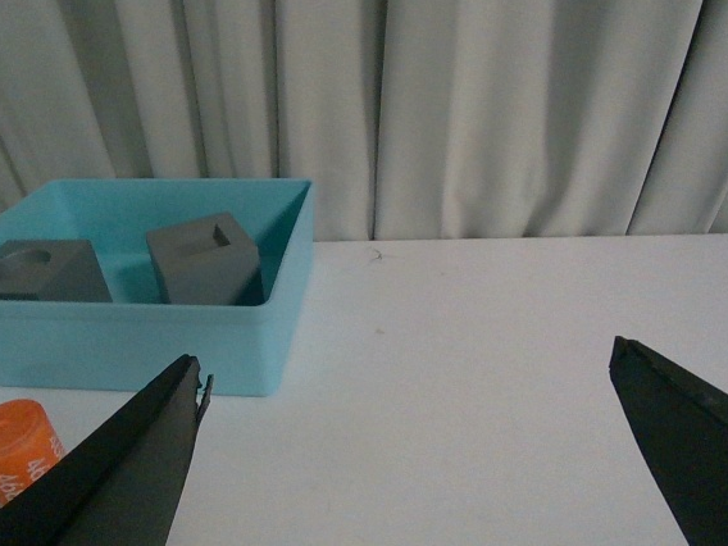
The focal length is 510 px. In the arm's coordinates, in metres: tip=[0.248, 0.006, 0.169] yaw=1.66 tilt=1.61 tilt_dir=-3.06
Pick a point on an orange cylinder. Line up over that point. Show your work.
Orange cylinder: pixel (14, 446)
Going straight down, the gripper lands: below the image
Gap right in the image ≈ -0.212 m
Gap up in the image ≈ 0.135 m
Image right, in the arm's axes = (cos(yaw), sin(yaw)) = (cos(1.66), sin(1.66)) = (-0.089, 0.996)
Image up, in the arm's axes = (-sin(yaw), cos(yaw)) = (-0.996, -0.089)
Move = gap right · image right + gap up · image up = -0.212 · (-0.089, 0.996) + 0.135 · (-0.996, -0.089) = (-0.116, -0.223) m
Target = tip + move = (0.248, 0.006) + (-0.116, -0.223) = (0.132, -0.217) m
Length of the move = √((-0.116)² + (-0.223)²) = 0.251 m
Lined up already (within 0.02 m)? 0.251 ≥ 0.02, so no
